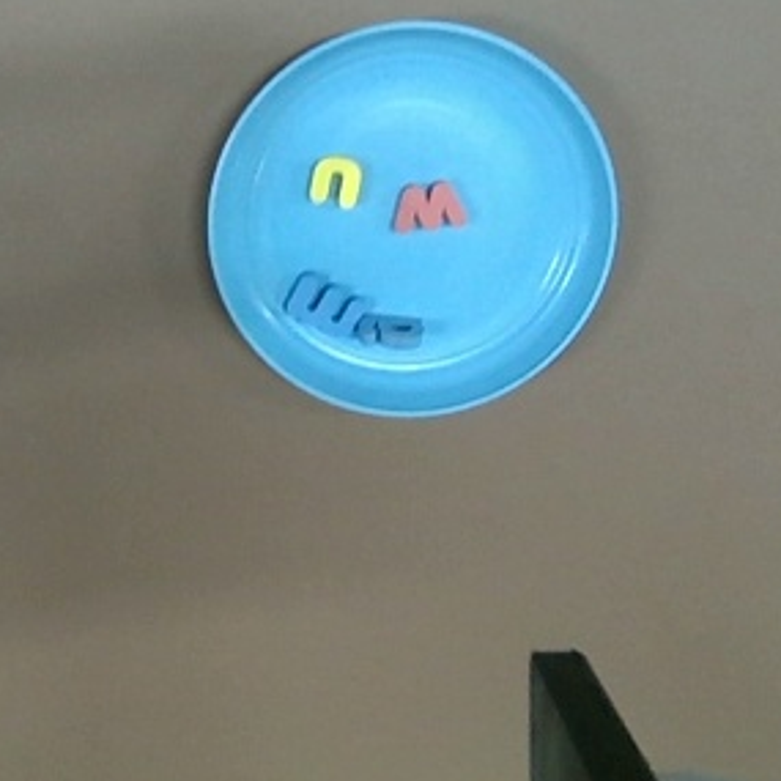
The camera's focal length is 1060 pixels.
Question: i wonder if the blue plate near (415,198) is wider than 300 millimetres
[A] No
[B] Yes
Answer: [A] No

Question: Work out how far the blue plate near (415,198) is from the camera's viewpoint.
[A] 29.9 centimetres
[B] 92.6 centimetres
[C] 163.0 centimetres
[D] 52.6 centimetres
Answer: [D] 52.6 centimetres

